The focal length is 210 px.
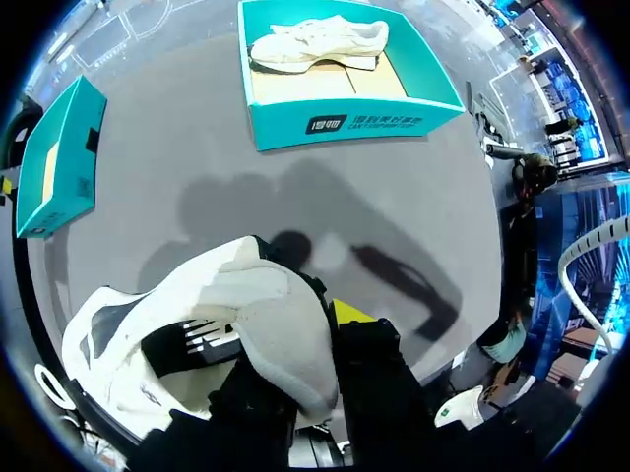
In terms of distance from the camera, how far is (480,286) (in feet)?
1.448

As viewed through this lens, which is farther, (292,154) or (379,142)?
(379,142)

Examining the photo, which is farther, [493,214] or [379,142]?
[493,214]

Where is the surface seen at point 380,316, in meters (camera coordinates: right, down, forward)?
(0.124, 0.175, 0.370)

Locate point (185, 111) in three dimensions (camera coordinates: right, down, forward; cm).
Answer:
(-25.8, -22.6, 30.2)

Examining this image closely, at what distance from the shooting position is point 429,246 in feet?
1.308

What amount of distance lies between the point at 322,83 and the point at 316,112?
18.4 cm

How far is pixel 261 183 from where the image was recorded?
0.333 m

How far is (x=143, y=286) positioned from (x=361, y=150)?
494 mm

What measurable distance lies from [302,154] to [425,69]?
0.334 meters

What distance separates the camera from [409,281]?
38.6cm

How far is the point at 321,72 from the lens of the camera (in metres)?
0.353

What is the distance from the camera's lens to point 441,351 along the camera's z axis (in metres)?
0.407

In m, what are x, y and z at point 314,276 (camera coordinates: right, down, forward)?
(-0.005, 0.084, 0.347)

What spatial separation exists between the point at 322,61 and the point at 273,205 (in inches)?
13.42

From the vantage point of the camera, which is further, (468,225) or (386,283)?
(468,225)

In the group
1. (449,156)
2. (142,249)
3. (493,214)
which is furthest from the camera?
(493,214)

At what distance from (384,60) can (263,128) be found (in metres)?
0.406

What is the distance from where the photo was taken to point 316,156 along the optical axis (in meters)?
0.353

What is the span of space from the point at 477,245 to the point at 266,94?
0.617 meters

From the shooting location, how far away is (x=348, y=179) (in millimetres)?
364

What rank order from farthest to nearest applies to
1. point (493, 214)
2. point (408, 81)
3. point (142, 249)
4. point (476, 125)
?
point (476, 125)
point (493, 214)
point (408, 81)
point (142, 249)

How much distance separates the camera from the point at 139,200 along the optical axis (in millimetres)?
282
